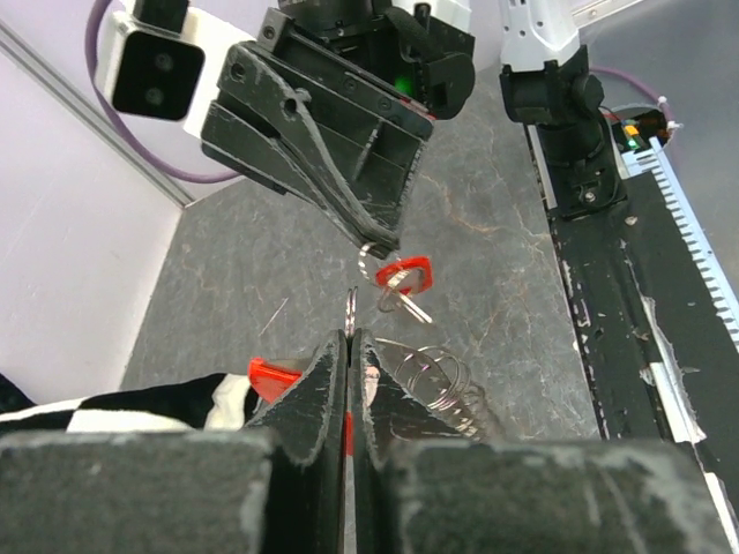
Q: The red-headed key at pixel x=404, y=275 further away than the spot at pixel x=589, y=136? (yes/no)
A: no
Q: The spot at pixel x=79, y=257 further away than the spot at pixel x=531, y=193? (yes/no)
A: yes
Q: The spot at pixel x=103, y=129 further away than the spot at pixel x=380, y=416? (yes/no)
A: yes
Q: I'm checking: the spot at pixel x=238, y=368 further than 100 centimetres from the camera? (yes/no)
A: no
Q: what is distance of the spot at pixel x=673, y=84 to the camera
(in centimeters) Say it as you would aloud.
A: sixty centimetres
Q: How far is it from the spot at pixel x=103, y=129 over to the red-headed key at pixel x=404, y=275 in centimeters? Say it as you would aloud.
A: ninety-seven centimetres
